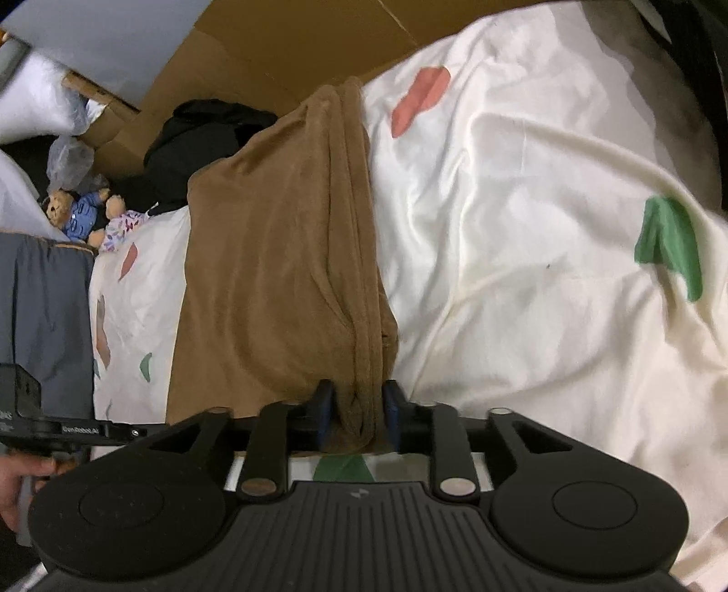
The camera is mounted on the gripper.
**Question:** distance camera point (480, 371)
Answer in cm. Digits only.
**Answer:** 14.9

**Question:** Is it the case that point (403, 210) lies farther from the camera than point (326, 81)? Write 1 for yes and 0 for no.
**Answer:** 0

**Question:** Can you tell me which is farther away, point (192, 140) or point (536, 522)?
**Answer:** point (192, 140)

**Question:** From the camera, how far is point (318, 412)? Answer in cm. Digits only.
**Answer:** 10.0

